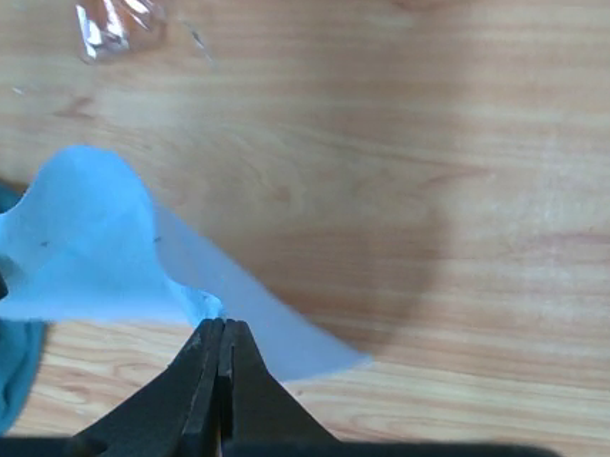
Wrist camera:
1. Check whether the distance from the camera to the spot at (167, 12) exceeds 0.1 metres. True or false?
True.
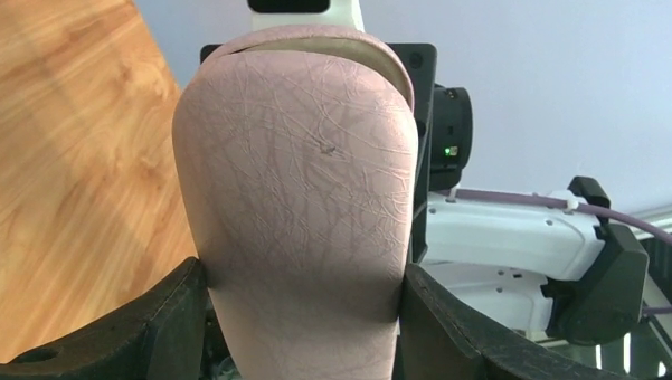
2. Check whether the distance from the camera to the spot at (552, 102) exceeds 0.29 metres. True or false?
True.
